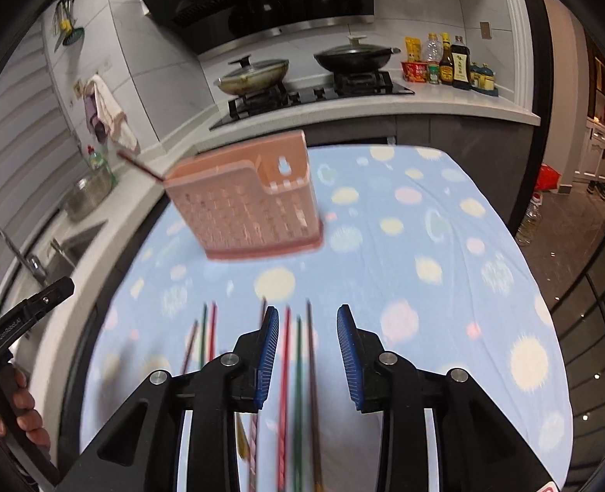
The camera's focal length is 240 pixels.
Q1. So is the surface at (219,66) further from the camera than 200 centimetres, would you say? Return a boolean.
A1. False

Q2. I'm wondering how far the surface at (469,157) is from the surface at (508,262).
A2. 66.1 centimetres

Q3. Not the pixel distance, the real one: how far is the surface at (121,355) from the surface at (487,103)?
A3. 119.2 centimetres

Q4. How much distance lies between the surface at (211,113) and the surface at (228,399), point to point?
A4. 134.4 centimetres

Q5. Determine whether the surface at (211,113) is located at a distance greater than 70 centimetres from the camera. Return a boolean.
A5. True

